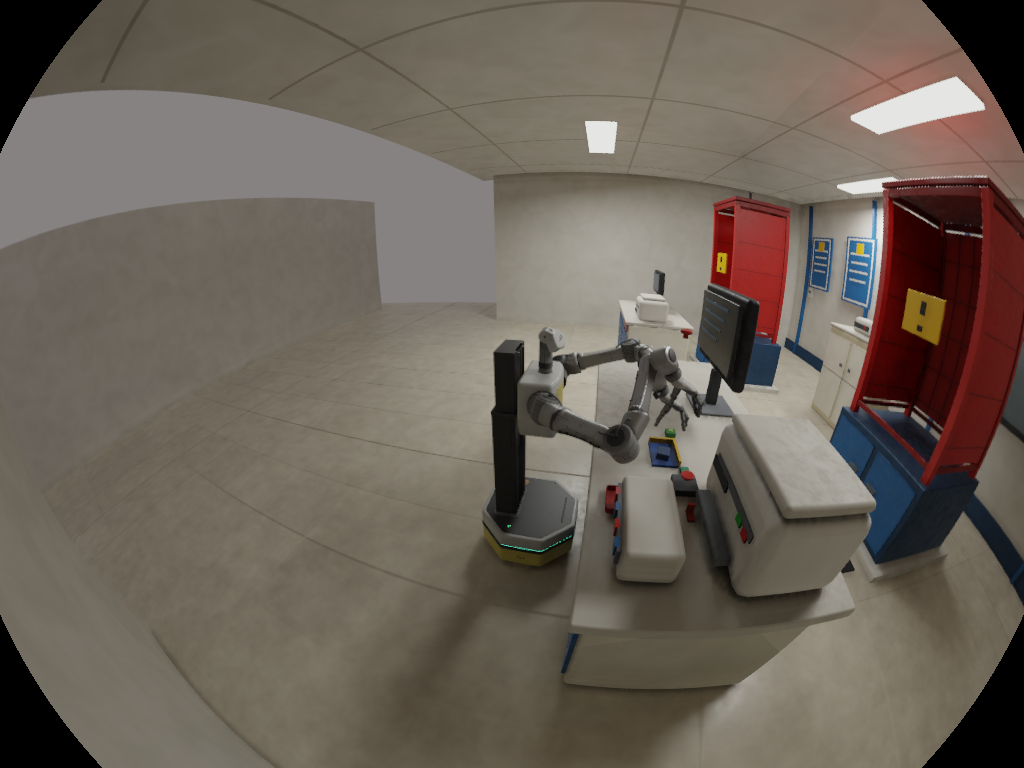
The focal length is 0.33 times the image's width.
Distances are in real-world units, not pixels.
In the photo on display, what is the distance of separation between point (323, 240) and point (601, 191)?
247.12 inches

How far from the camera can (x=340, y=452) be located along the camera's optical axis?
2747 millimetres

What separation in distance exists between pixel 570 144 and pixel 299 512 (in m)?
5.300

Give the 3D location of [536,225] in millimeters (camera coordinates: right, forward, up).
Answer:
(493, 6299, 3191)

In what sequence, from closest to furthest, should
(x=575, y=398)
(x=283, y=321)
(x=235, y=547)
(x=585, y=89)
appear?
1. (x=235, y=547)
2. (x=585, y=89)
3. (x=575, y=398)
4. (x=283, y=321)

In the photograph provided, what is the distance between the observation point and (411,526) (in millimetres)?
2001

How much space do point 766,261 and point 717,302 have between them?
2893 mm

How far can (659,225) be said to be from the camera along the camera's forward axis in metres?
5.670

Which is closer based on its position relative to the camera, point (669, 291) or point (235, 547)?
point (235, 547)

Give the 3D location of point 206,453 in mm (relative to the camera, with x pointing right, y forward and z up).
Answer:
(-3271, 2526, -744)

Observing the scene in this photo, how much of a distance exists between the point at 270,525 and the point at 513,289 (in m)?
6.184

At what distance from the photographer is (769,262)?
321.7cm

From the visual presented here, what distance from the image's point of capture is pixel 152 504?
5.535ft

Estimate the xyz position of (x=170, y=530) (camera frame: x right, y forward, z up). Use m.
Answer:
(-2.728, 1.520, -1.170)

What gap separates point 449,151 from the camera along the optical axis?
4.180 metres

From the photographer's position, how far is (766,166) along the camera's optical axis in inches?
124.06

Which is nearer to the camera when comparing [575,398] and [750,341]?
[750,341]

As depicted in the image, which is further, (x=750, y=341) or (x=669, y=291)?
(x=669, y=291)

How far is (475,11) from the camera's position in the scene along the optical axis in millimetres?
1084

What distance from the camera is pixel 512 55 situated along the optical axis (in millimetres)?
1640

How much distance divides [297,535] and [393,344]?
4459 mm

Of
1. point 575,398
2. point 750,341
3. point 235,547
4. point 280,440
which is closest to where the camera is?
point 750,341

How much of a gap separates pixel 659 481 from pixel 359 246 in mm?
9245
